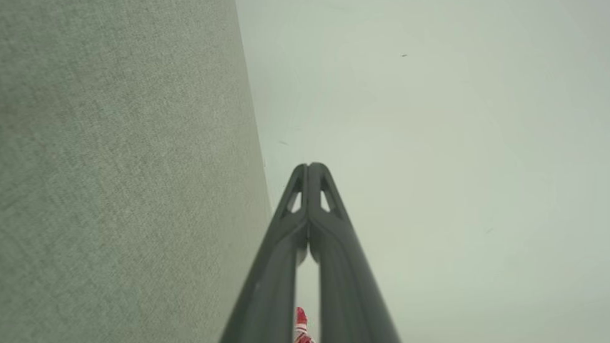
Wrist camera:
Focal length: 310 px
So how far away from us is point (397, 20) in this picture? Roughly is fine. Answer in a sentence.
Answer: The range from the camera to point (397, 20) is 17in.
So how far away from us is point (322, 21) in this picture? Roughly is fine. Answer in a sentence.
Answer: The range from the camera to point (322, 21) is 18in.
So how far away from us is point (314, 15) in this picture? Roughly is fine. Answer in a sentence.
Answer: The range from the camera to point (314, 15) is 18in.
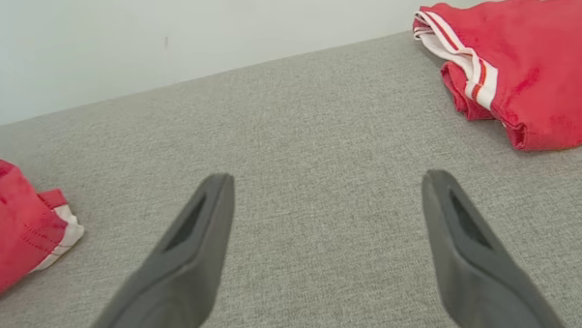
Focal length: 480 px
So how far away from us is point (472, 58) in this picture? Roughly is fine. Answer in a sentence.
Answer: The range from the camera to point (472, 58) is 12in.
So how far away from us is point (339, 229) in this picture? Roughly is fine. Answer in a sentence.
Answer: The range from the camera to point (339, 229) is 9in.
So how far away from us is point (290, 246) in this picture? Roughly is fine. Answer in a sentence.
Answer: The range from the camera to point (290, 246) is 9in.
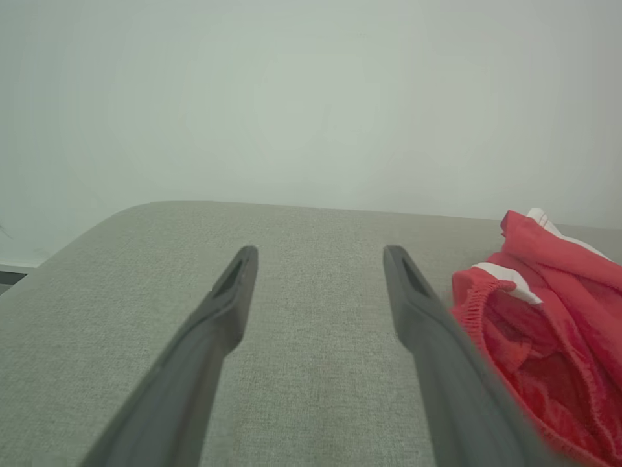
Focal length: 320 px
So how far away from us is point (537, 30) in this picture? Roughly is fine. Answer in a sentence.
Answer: The range from the camera to point (537, 30) is 21in.
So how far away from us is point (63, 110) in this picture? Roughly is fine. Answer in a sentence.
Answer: The range from the camera to point (63, 110) is 24in.
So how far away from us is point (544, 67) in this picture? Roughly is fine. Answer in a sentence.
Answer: The range from the camera to point (544, 67) is 22in.
